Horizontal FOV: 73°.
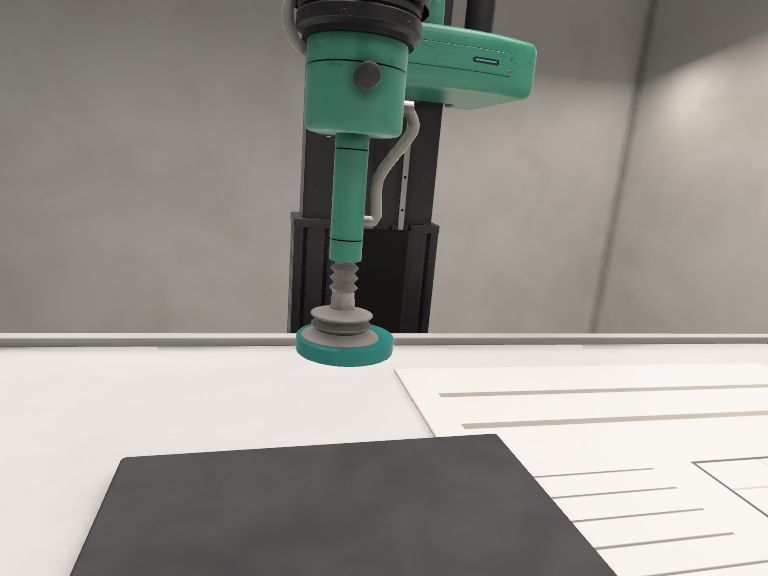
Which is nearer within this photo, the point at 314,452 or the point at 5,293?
the point at 314,452

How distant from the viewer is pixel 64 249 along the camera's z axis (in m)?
2.170

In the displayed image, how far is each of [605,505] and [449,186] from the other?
7.220 feet

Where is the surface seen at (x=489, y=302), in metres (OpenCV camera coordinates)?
(0.549, 0.075, 2.683)

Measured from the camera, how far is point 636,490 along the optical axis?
405 millimetres

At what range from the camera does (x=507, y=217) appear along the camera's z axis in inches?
101.89

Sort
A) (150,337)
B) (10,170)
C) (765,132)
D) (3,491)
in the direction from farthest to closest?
(10,170), (765,132), (150,337), (3,491)

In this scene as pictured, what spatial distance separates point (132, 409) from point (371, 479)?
24.4 cm

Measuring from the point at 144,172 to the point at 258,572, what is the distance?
220.1cm

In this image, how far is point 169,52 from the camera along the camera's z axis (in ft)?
6.818

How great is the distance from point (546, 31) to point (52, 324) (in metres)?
2.580

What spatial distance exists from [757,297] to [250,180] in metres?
2.077

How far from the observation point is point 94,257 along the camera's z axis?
2204 mm

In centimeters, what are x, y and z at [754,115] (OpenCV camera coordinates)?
(140.7, -65.5, 195.9)

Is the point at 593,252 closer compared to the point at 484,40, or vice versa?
the point at 484,40

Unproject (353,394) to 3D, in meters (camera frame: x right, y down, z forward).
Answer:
(-0.032, 0.111, 0.538)

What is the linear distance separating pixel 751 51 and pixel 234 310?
7.775ft

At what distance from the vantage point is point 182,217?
7.360ft

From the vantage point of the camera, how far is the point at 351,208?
10.79 inches

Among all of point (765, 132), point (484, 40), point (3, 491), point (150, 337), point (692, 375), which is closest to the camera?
point (3, 491)

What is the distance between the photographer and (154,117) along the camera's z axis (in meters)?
2.124

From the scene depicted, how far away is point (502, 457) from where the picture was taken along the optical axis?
1.344ft
